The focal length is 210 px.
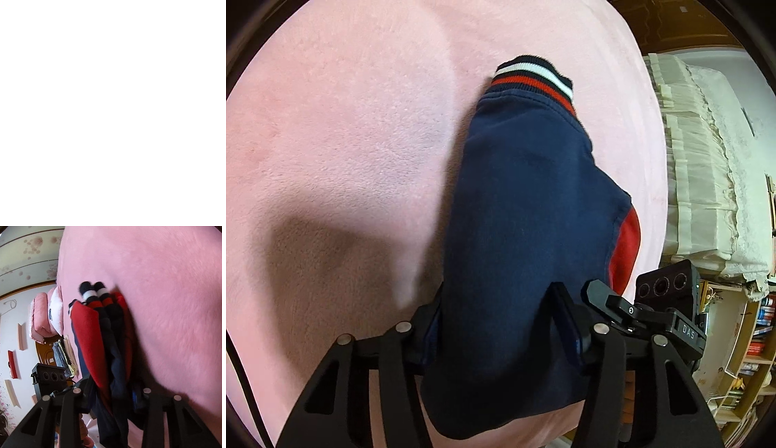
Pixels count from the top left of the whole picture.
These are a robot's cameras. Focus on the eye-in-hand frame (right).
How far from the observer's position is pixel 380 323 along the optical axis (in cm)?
10.0

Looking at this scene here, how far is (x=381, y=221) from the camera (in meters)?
0.096

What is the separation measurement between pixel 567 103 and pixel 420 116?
0.100 meters

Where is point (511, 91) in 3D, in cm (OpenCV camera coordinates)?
(0.7, -8.6, 10.8)

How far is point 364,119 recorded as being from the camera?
0.079m

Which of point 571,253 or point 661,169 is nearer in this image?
point 571,253

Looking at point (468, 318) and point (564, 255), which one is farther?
point (564, 255)

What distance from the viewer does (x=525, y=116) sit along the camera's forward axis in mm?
108

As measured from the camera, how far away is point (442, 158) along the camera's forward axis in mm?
110

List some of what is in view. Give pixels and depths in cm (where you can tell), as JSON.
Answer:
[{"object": "pink fleece blanket", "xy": [339, 144], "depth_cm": 7.3}, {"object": "bookshelf", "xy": [752, 344]}]

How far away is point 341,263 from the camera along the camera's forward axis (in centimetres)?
8.6

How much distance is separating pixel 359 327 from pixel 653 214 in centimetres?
44.0

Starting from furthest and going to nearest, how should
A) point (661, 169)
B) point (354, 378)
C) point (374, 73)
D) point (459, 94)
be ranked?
point (661, 169), point (459, 94), point (374, 73), point (354, 378)

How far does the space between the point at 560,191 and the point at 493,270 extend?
0.058 metres

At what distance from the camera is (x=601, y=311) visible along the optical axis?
0.125 m

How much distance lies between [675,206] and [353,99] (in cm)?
116.7

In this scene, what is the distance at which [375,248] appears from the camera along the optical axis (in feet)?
0.318

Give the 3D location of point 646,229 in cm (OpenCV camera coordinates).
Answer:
(24.4, -0.7, 29.1)
